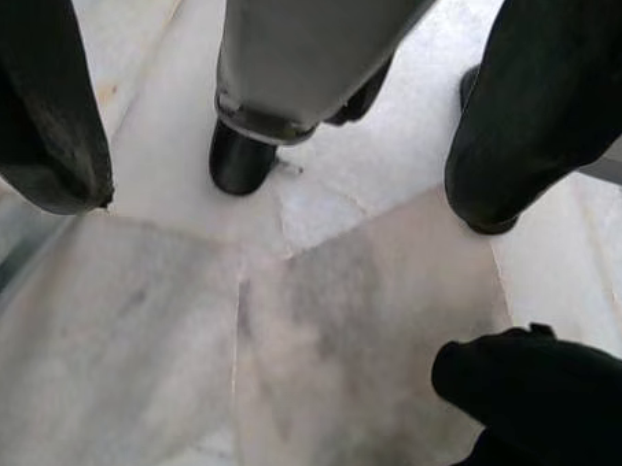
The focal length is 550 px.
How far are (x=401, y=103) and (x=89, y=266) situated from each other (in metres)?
0.41

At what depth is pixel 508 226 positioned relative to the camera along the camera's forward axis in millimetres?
660

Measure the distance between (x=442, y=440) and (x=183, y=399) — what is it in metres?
0.31

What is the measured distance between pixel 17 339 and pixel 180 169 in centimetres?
26.6

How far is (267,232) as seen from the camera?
62.6cm

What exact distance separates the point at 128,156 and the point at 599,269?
0.57 metres

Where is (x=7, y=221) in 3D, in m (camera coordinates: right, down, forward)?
(-0.345, -0.013, 0.595)

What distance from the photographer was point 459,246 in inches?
25.63

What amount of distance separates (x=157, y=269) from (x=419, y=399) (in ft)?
1.11

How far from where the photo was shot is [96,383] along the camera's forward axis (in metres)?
0.60

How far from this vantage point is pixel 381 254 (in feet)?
2.10

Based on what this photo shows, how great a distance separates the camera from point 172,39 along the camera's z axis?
2.028 feet

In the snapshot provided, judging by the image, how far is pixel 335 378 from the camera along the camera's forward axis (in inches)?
24.80

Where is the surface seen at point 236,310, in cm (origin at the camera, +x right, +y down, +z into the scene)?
(-8.5, 8.9, 61.9)

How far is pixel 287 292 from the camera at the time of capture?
62.6 cm

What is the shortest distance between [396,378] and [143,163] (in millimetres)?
383

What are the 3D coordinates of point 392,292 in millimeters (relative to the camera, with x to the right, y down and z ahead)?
(93, 70, 640)

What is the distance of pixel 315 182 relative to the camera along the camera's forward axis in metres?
0.63
